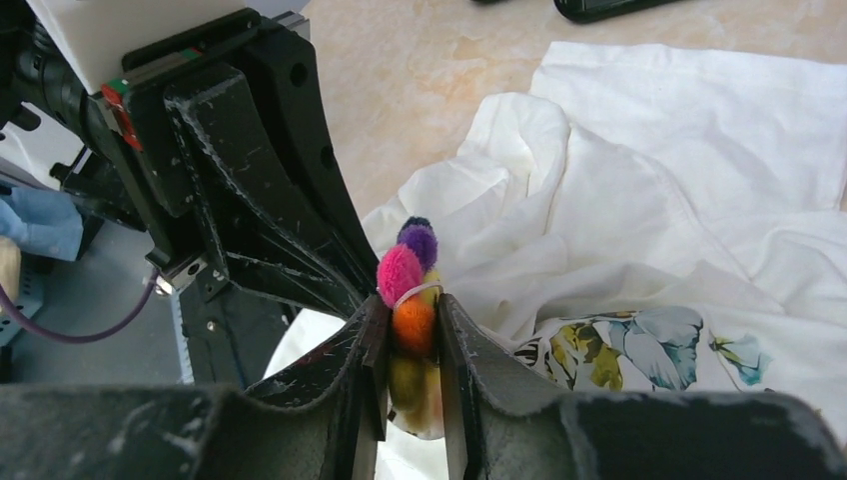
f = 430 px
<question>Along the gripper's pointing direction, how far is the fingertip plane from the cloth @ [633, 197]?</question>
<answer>10.2 centimetres.</answer>
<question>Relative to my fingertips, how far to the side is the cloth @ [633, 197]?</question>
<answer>12.7 centimetres right.</answer>
